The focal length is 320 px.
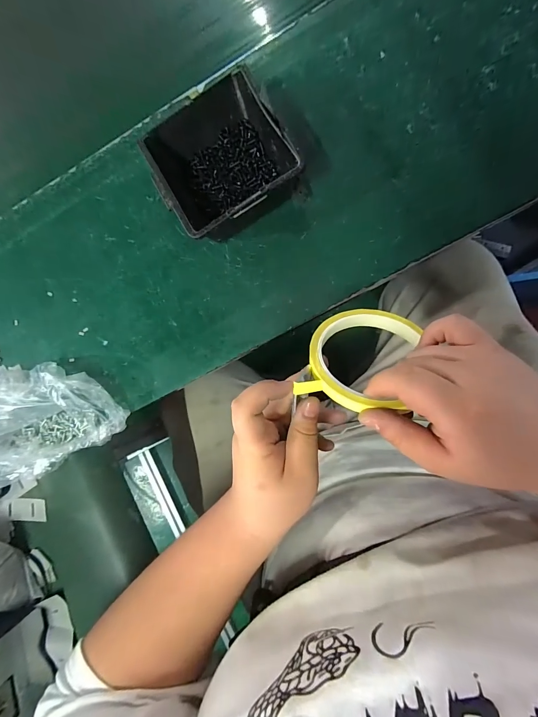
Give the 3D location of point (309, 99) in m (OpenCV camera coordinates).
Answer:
(0.042, -0.270, 0.335)

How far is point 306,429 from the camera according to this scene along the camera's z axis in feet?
0.788

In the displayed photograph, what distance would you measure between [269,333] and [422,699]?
27.4 centimetres

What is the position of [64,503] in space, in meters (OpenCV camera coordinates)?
(-0.231, 0.164, 0.364)

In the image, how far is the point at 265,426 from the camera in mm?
229

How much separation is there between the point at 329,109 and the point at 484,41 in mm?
155

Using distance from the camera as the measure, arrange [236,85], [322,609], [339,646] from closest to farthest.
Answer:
[339,646] → [322,609] → [236,85]

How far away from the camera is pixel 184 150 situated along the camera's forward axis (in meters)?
0.334

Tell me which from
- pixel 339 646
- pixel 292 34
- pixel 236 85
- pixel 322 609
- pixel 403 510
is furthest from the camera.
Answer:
pixel 292 34

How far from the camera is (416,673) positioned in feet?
0.552

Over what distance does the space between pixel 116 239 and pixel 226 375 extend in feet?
0.945

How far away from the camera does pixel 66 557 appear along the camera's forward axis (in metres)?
0.360

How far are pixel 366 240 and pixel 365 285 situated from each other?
4.6cm

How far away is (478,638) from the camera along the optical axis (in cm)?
17.4

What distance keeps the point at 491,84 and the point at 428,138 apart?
0.073 m

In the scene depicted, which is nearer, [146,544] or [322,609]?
[322,609]

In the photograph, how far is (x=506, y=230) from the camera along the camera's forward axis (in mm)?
974

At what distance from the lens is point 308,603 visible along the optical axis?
0.784 ft

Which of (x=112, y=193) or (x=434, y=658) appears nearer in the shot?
(x=434, y=658)

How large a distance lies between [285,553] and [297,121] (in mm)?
439

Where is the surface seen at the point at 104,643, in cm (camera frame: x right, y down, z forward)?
(-13.9, 24.1, 27.2)

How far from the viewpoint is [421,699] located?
0.526ft
